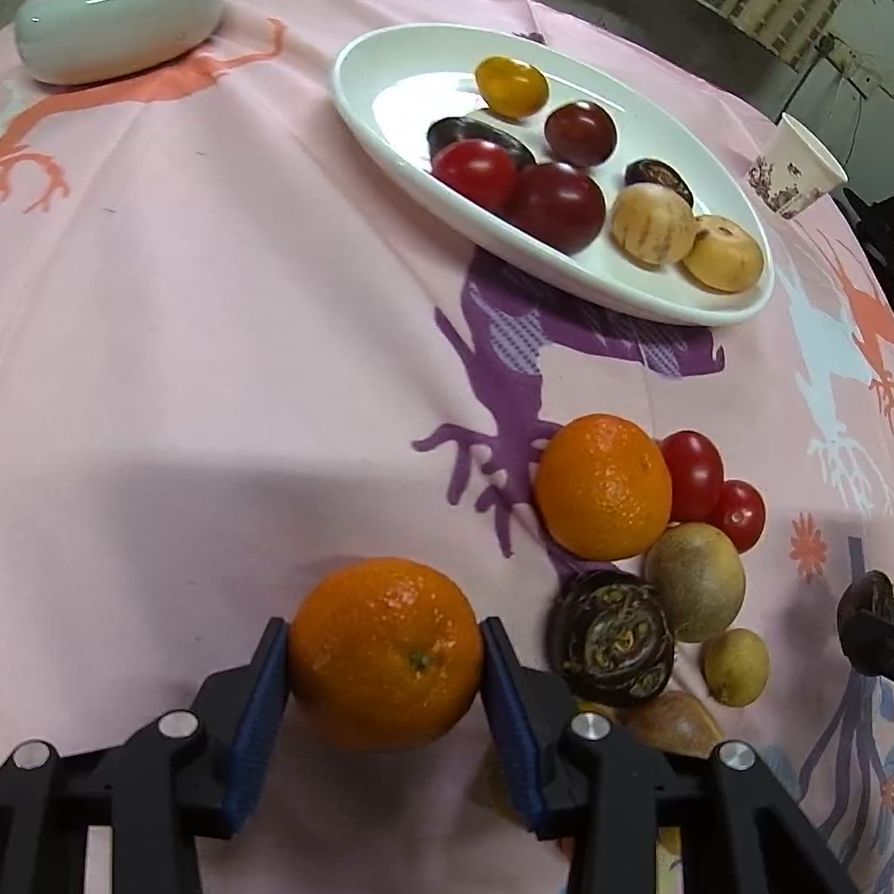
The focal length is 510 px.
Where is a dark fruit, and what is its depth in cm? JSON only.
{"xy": [611, 636], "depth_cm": 13.3}
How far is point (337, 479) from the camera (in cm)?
15.1
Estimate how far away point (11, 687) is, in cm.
11.2
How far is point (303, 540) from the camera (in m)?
0.144
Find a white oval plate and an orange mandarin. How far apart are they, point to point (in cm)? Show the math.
White oval plate: pixel (382, 81), depth ≈ 20.1 cm
Orange mandarin: pixel (384, 656), depth ≈ 9.7 cm
Gap in the image plane ≈ 25.1 cm
Depth gap = 20.1 - 9.7 = 10.4 cm
Distance = √(gap in the image plane² + depth gap²) = √(25.1² + 10.4²) = 27.2 cm
